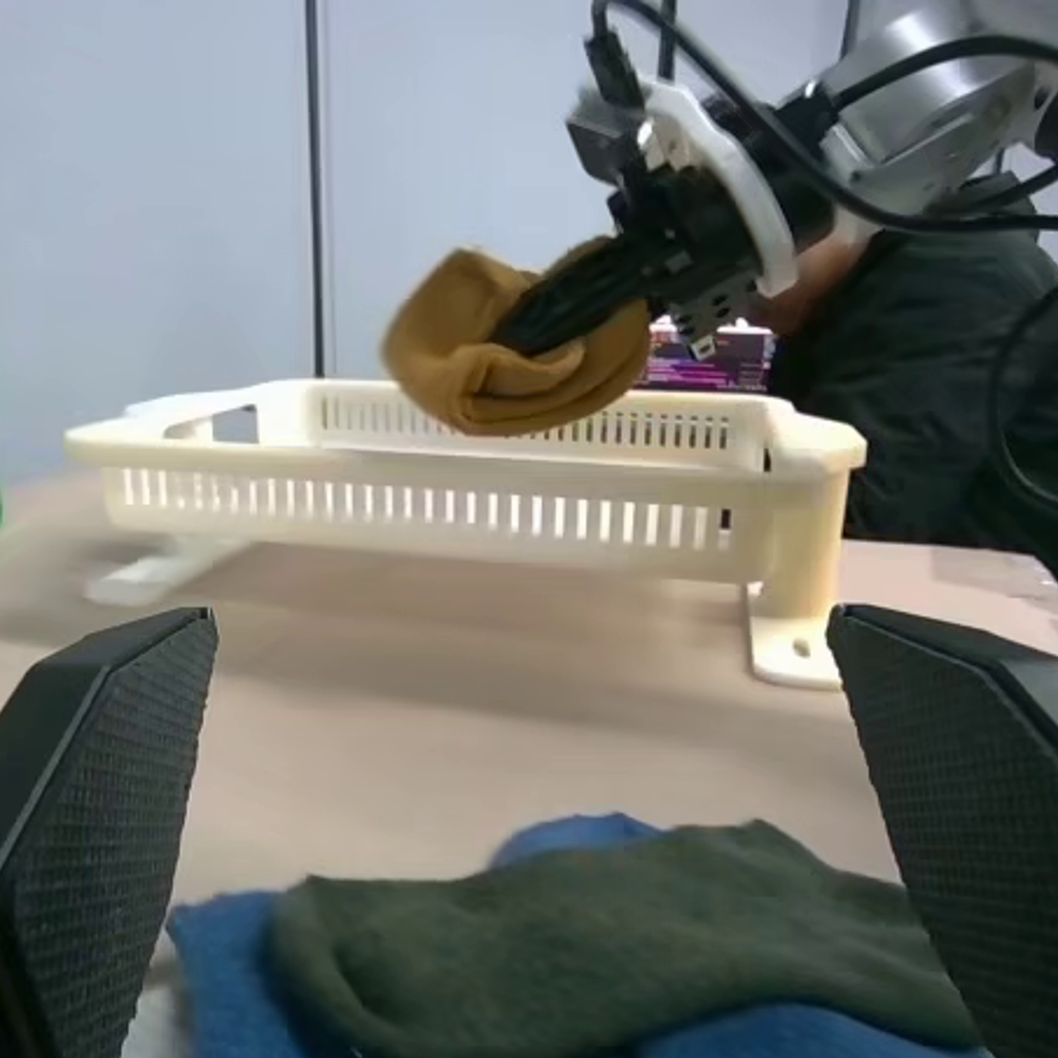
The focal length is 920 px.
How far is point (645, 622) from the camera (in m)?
0.46
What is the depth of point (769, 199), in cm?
31.5
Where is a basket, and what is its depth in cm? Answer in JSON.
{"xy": [463, 482], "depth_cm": 37.7}
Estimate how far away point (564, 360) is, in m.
0.35
